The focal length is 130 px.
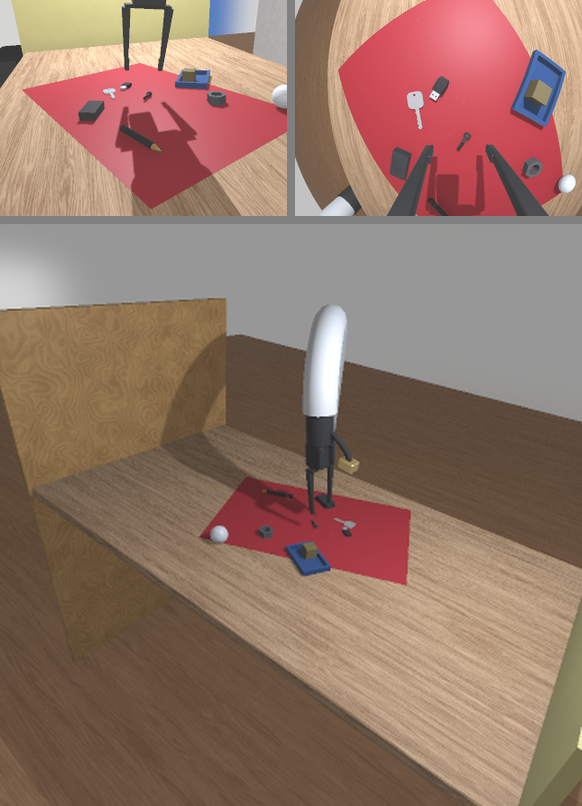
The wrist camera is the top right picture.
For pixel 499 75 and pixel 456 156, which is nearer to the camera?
pixel 499 75

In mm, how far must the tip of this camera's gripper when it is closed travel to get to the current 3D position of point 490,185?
134

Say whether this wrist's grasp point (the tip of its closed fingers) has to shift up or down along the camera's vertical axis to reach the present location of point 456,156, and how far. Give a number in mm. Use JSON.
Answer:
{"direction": "down", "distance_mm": 34}

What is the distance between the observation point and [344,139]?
0.257m

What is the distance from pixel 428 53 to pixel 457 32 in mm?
58

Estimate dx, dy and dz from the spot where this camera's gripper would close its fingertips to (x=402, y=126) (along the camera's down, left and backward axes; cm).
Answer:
(-1.5, 8.6, -7.5)

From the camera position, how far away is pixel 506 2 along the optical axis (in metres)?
0.157

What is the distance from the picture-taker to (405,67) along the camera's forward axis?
8.09 inches

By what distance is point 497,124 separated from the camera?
0.187m

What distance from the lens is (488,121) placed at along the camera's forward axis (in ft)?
0.621

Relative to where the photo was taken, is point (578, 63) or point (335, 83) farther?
point (335, 83)

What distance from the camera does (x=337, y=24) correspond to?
0.234m

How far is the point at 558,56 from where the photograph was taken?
150mm

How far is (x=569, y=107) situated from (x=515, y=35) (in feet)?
0.547

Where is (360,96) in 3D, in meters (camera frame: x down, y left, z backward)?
(-0.023, 0.157, -0.231)

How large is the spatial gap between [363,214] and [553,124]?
2536 millimetres

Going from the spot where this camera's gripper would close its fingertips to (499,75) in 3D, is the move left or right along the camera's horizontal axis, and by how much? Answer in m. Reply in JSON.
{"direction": "right", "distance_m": 0.068}

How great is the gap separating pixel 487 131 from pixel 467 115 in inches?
1.55

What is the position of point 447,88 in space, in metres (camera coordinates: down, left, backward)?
(-0.029, -0.013, -0.196)

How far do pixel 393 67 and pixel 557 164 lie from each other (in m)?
0.367

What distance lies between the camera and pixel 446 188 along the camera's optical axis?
0.218 metres

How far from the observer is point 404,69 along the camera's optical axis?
20.6 centimetres

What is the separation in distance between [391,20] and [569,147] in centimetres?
43.5

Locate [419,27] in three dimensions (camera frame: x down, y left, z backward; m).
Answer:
(-0.135, 0.036, -0.194)
